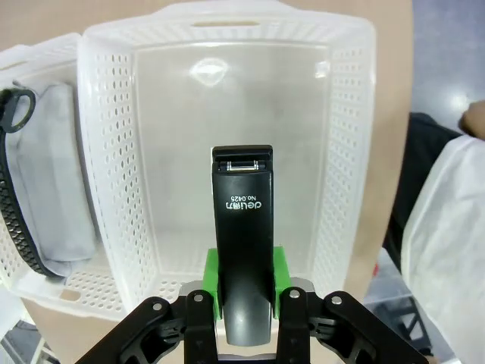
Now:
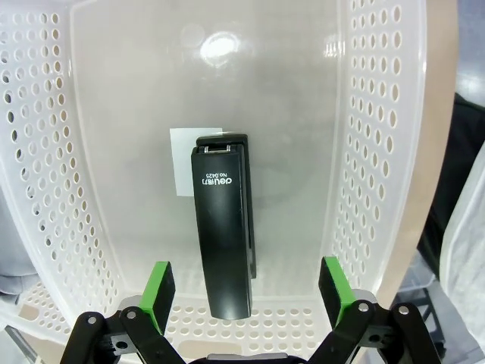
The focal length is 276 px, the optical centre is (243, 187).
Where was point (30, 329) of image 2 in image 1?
[72, 309]
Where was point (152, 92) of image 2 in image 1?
[199, 121]
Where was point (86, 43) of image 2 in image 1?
[149, 81]
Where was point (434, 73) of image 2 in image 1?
[389, 108]
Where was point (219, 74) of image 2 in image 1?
[246, 112]
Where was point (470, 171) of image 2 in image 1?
[429, 177]
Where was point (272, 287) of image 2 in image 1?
hidden
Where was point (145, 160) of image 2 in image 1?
[190, 168]
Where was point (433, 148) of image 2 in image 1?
[389, 160]
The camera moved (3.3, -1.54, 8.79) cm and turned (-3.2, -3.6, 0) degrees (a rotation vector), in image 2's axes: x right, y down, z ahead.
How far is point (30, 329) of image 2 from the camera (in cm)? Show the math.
In image 1: (72, 309)
Lens distortion: too large to triangulate
Estimated depth ≈ 19.1 cm
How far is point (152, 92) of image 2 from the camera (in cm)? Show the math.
In image 1: (199, 121)
Lens distortion: too large to triangulate
Estimated depth ≈ 16.4 cm
